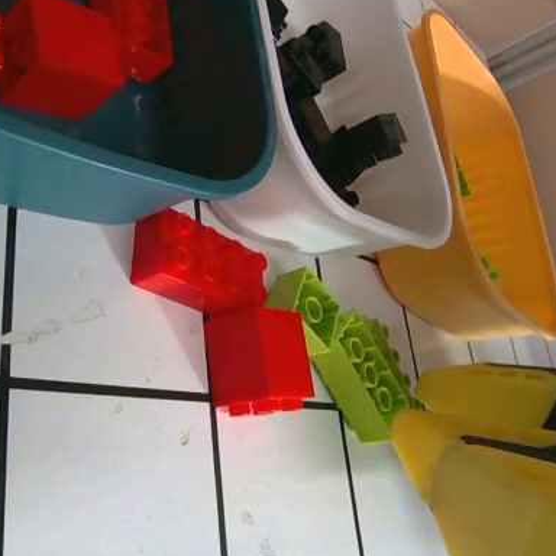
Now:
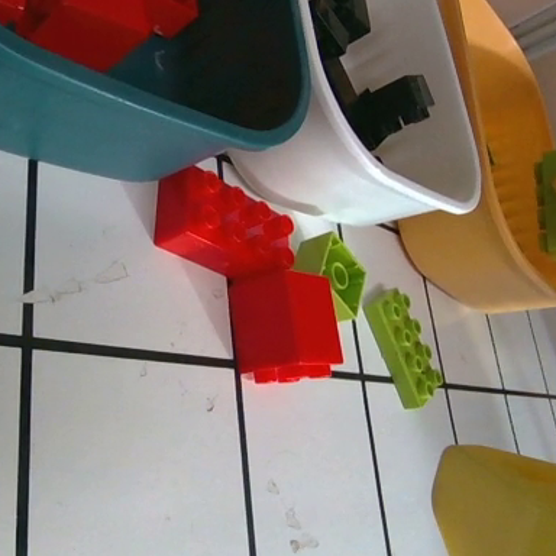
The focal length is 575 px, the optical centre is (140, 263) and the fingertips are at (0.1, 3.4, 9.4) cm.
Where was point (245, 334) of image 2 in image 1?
[220, 369]
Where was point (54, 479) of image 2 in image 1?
[28, 514]
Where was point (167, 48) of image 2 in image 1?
[144, 93]
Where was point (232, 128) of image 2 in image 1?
[198, 180]
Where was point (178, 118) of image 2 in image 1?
[146, 174]
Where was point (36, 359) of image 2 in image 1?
[13, 398]
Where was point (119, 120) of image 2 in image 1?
[92, 175]
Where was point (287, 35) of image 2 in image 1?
[255, 85]
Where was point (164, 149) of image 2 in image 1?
[138, 197]
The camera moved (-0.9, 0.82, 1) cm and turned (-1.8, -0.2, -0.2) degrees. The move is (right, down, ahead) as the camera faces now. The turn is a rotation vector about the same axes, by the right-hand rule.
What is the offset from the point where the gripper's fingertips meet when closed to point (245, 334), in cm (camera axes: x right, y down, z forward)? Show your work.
Match in image 1: (220, 369)
Lens distortion: small
Without the rotation = (220, 369) rotated by (1.8, 0.2, 0.2) degrees = (221, 351)
Parallax in x = 221 - 245 = -24 px
Pixels from centre = 221 - 140 = 81 px
Depth = (focal length * move right - pixels from centre * move ahead) / parallax = (575 * (-0.9) - 81 * 1) / (-24) = (-517.5 - 81) / (-24) = -598.5 / (-24) = 24.9 cm
Right of the camera = (x - centre x) * depth / focal length = (245 - 140) * 24.9 / 575 = 4.5 cm
Down from the camera = (y - centre y) * depth / focal length = (334 - 263) * 24.9 / 575 = 3.1 cm
From the fingertips = (right, down, depth) - fingertips = (4.5, 3.1, 24.9) - (0.1, 3.4, 9.4) = (4.4, -0.3, 15.5) cm
Would the fingertips close on that exact spot? no
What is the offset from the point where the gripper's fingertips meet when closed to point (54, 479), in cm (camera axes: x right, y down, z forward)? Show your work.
Match in image 1: (28, 514)
Lens distortion: small
Without the rotation = (28, 514) rotated by (1.8, 0.2, 0.2) degrees = (31, 492)
Parallax in x = 31 - 54 = -23 px
Pixels from centre = 31 - 140 = -109 px
Depth = (focal length * move right - pixels from centre * move ahead) / parallax = (575 * (-0.9) - (-109) * 1) / (-23) = (-517.5 - (-109)) / (-23) = -408.5 / (-23) = 17.8 cm
Right of the camera = (x - centre x) * depth / focal length = (54 - 140) * 17.8 / 575 = -2.7 cm
Down from the camera = (y - centre y) * depth / focal length = (479 - 263) * 17.8 / 575 = 6.7 cm
From the fingertips = (right, down, depth) - fingertips = (-2.7, 6.7, 17.8) - (0.1, 3.4, 9.4) = (-2.8, 3.3, 8.4) cm
Would the fingertips close on that exact spot? no
